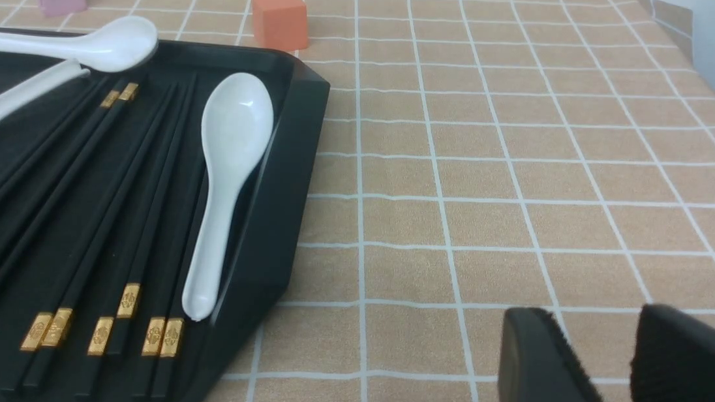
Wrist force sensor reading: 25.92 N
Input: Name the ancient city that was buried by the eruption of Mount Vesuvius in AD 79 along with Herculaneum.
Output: The city was Pompeii.
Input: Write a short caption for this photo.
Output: Chopsticks and white spoons in a black tray
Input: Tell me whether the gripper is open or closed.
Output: The gripper looks slightly open, with a gap between its two dark fingers.
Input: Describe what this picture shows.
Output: A black tray holding dark chopsticks with gold decoration and white spoons sits on a tan surface with a pale grid pattern, with dark gripper fingers at the lower right.
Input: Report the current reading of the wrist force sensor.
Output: The wrist force sensor reads 25.92 N.
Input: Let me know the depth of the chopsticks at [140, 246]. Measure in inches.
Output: 12.3
